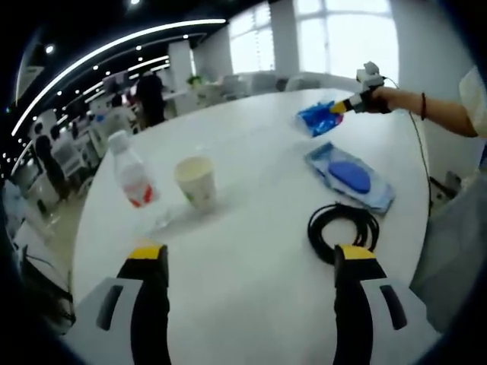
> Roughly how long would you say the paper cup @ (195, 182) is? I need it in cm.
Around 9.2 centimeters, longest side.
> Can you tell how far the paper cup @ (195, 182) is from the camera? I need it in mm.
Depth: 226 millimeters.
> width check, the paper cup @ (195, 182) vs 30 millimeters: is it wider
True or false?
True.
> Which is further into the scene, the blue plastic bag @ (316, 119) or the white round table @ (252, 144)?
My answer is the white round table.
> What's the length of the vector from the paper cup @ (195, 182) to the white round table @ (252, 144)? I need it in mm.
I get 270 millimeters.
